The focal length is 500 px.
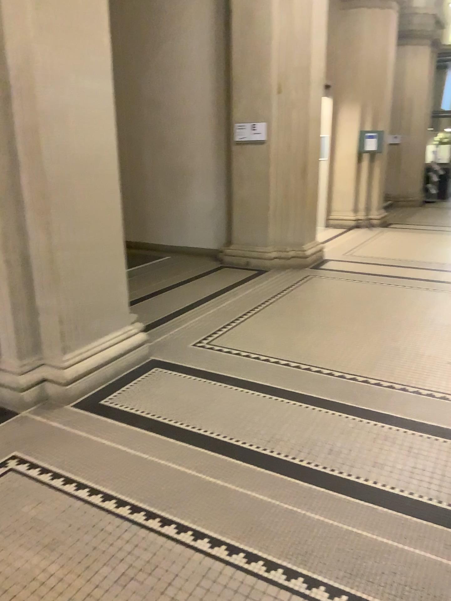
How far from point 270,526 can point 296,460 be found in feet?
1.63

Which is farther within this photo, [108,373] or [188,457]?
[108,373]

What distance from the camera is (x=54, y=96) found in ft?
9.25

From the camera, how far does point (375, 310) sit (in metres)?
4.73

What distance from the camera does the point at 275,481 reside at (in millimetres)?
2354

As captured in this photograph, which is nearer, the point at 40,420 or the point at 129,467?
the point at 129,467

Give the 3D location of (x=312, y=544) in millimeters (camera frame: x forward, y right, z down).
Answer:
(1954, 344, 982)

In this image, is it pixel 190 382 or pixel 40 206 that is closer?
pixel 40 206

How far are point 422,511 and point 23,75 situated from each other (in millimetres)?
2920

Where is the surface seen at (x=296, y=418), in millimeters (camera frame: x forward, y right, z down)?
(2918, 418, 725)

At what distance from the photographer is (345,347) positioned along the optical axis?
3.91 m

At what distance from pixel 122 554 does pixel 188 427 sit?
95 cm

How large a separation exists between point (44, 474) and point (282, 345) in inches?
83.0

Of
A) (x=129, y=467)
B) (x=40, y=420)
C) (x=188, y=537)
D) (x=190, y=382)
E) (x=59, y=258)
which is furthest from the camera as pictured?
(x=190, y=382)

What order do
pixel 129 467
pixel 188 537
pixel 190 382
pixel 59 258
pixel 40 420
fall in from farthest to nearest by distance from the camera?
pixel 190 382, pixel 59 258, pixel 40 420, pixel 129 467, pixel 188 537

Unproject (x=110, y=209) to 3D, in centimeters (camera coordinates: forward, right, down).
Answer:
(328, -75, -56)

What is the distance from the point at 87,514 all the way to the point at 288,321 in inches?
107

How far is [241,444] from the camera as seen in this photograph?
8.70 ft

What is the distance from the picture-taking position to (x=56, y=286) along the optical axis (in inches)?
122

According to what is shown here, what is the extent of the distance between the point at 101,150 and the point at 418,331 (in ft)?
9.48

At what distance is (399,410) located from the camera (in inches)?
116

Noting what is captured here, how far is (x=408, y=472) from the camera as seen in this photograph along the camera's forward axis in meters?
2.38

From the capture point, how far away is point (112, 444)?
264cm
